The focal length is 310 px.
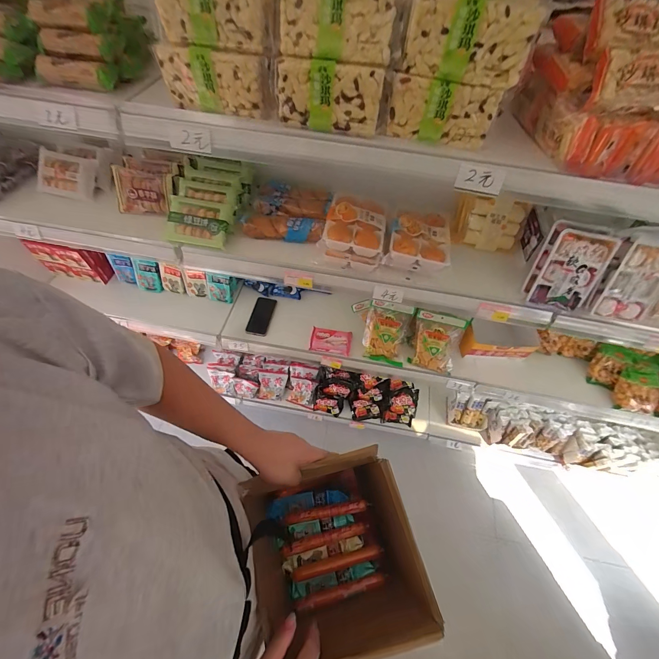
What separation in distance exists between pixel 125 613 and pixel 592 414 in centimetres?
138.9

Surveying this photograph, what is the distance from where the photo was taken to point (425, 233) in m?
0.735

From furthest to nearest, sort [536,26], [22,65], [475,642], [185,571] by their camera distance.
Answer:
[475,642]
[22,65]
[536,26]
[185,571]

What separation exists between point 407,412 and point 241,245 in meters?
1.074

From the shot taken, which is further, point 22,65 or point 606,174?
point 22,65

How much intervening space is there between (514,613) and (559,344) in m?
1.207

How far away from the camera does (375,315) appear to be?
108.5 centimetres

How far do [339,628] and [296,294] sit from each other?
3.139 feet

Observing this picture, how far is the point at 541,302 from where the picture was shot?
0.718 metres

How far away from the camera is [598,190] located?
0.496 m

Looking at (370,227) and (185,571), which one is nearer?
(185,571)

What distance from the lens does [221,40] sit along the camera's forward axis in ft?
1.536

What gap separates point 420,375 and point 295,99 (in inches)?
34.73

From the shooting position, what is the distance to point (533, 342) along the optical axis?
1.040m

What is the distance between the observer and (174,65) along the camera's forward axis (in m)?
0.491

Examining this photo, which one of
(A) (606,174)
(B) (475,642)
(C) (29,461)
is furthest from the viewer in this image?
(B) (475,642)

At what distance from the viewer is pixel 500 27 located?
392mm

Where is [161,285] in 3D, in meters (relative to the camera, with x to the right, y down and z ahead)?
(-0.638, -0.168, 1.184)

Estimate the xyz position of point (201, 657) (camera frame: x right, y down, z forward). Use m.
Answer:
(-0.120, 0.306, 0.291)

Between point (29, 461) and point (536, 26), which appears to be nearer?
point (29, 461)

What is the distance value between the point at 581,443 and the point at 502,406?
339 mm

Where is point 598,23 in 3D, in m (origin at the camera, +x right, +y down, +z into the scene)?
(0.367, -0.417, 0.425)

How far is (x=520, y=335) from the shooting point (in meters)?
1.042
